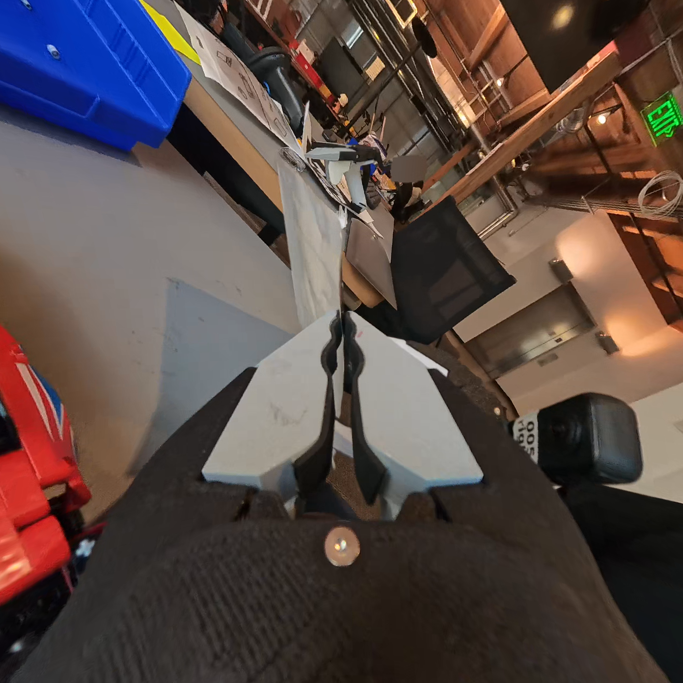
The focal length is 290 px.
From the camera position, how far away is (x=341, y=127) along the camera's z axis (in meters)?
4.835

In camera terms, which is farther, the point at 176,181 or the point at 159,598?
the point at 176,181

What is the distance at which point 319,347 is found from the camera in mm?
105

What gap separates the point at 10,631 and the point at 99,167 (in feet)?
1.075

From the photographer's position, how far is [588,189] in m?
4.790

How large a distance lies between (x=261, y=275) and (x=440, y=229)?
40.13 inches

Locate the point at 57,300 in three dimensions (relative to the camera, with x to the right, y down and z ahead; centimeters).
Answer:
(-17.0, -2.5, 17.8)

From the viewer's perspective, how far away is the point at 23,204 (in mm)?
195

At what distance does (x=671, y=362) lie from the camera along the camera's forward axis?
4.463 metres

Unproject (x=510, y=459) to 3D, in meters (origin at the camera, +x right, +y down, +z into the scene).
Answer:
(0.039, 0.027, 0.068)

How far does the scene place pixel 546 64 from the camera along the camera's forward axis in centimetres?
263.2

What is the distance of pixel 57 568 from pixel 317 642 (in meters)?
0.097

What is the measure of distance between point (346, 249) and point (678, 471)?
2.685 m

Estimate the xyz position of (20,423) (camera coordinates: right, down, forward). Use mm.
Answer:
(-107, 27, 100)

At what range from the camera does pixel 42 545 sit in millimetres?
87

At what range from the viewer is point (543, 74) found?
2.665 metres

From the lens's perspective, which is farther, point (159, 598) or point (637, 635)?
point (637, 635)

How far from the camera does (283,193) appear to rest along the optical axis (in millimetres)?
184

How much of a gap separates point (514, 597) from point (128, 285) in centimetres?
26.6

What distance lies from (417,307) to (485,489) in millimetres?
1160

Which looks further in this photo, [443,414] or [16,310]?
[16,310]

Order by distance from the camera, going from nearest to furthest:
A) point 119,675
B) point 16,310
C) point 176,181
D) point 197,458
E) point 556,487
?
1. point 119,675
2. point 197,458
3. point 16,310
4. point 556,487
5. point 176,181

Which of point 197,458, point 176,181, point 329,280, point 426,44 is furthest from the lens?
point 426,44
